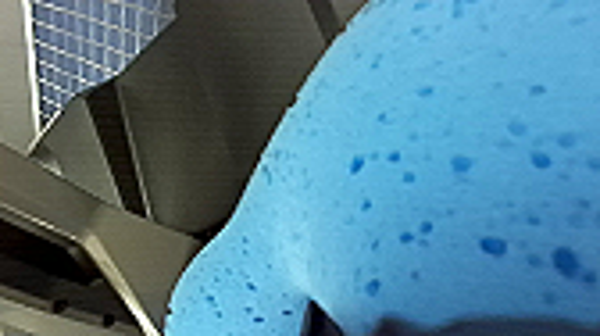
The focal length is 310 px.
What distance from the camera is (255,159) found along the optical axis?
0.271 metres

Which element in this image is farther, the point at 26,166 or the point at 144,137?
the point at 144,137

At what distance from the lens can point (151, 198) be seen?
395 mm

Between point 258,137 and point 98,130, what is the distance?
247mm

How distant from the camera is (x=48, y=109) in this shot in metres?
0.866

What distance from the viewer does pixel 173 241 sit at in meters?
0.234

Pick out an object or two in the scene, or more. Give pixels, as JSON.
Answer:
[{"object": "bright blue sponge", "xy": [430, 162]}]

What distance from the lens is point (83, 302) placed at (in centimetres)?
19.3

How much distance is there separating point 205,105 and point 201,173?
75 mm

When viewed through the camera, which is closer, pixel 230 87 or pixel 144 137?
pixel 230 87

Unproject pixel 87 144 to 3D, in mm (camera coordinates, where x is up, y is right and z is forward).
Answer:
(33, -261, 397)

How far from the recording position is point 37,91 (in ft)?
2.810

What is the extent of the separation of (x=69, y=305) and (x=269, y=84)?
0.663 ft

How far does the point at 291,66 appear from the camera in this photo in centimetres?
23.9

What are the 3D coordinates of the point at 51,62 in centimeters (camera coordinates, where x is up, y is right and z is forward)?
(28.1, -62.3, 80.4)

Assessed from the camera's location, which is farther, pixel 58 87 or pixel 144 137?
pixel 58 87

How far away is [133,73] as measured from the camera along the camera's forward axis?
0.393 meters

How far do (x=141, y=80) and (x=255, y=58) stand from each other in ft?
0.676
